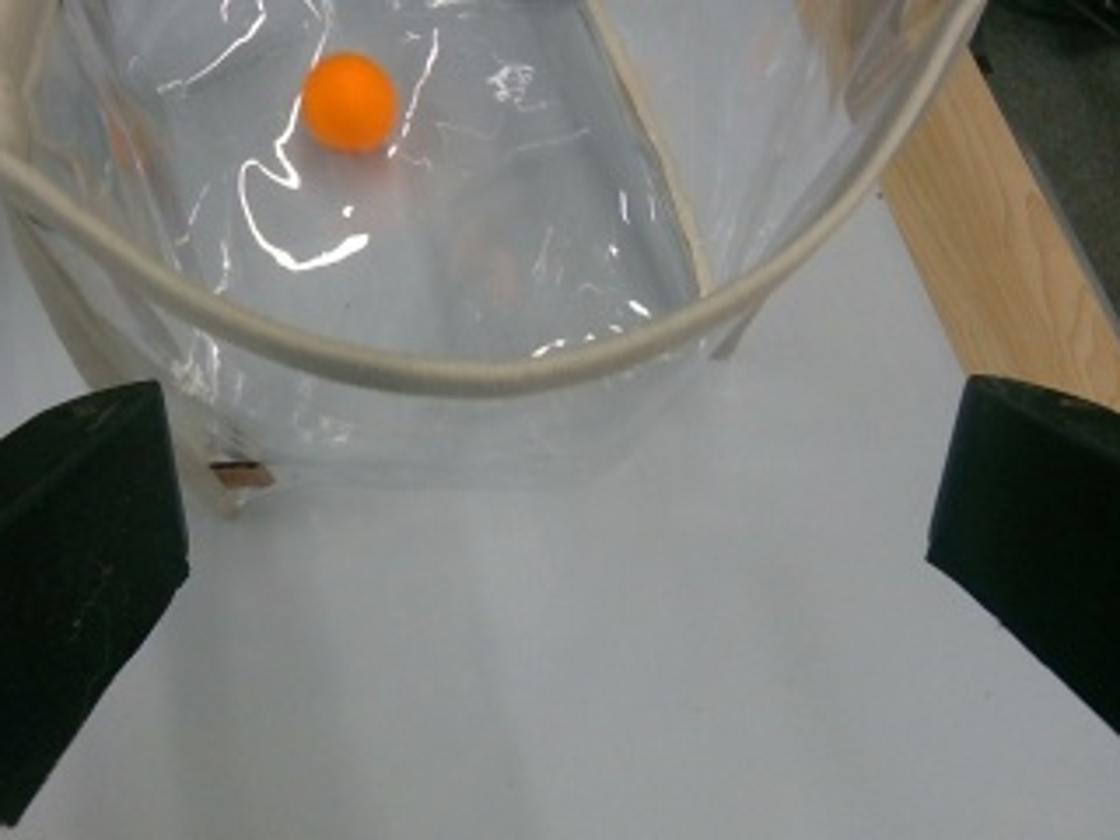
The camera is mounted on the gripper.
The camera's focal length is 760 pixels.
the orange ball at column 348, row 89 observed depth (meters): 0.330
the orange ball at column 348, row 89 aperture needed (meters): 0.042
